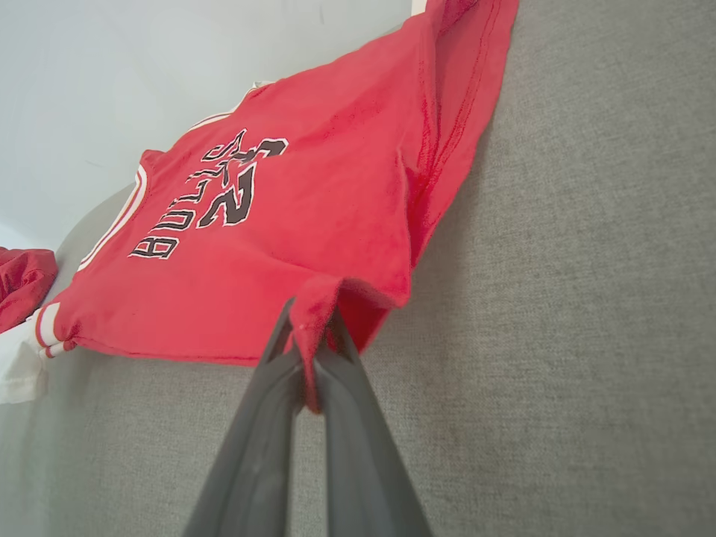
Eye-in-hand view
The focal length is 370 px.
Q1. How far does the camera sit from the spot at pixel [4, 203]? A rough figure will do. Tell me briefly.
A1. The camera depth at the spot at pixel [4, 203] is 84cm.

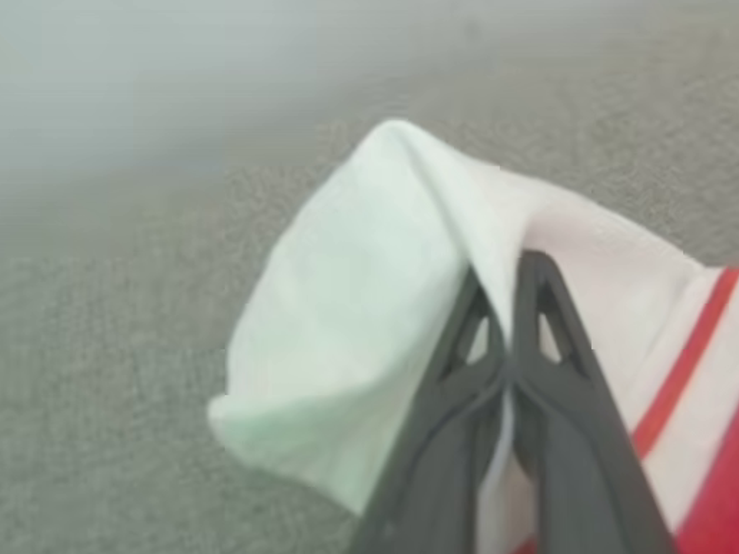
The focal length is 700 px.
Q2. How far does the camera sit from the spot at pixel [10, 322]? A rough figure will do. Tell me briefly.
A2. The camera depth at the spot at pixel [10, 322] is 18cm.

